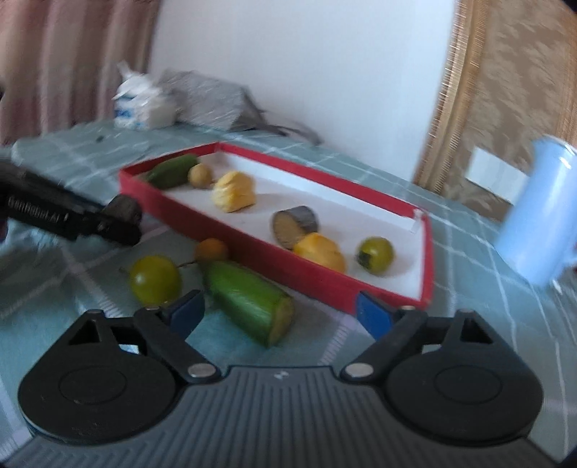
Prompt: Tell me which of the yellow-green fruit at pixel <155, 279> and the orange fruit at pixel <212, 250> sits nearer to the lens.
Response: The yellow-green fruit

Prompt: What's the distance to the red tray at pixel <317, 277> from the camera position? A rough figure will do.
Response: 0.18 meters

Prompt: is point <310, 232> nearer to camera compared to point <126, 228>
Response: No

